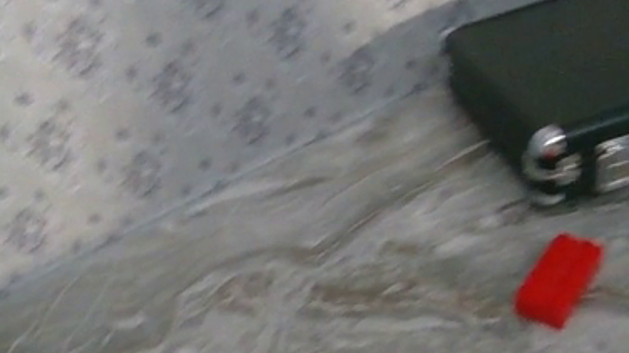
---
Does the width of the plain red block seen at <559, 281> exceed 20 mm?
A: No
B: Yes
B
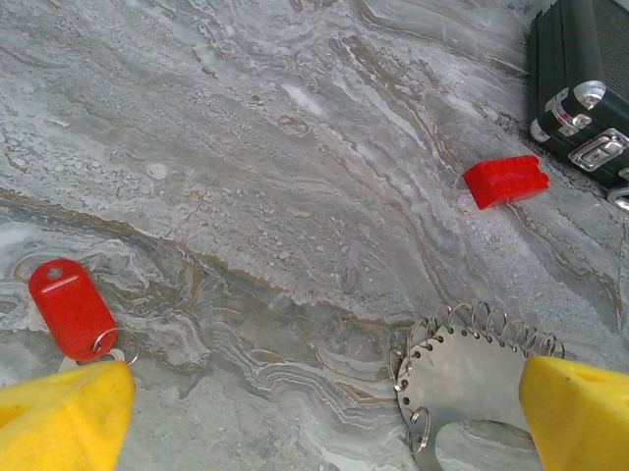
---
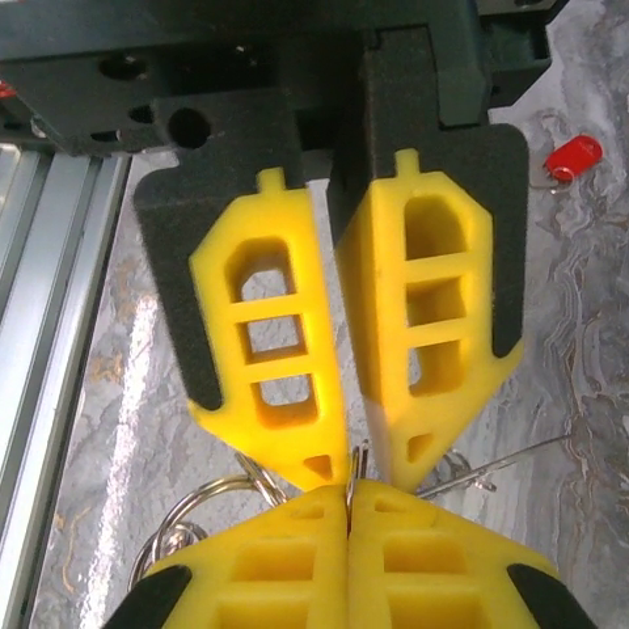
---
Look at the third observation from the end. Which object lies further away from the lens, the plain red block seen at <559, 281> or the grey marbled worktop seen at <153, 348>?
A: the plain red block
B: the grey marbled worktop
B
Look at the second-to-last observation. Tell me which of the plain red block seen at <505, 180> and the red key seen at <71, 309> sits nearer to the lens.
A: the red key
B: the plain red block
A
